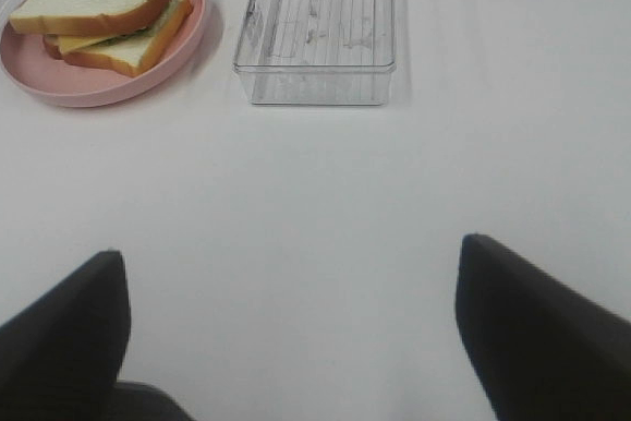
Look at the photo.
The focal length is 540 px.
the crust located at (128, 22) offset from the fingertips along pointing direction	40 cm
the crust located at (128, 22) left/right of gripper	left
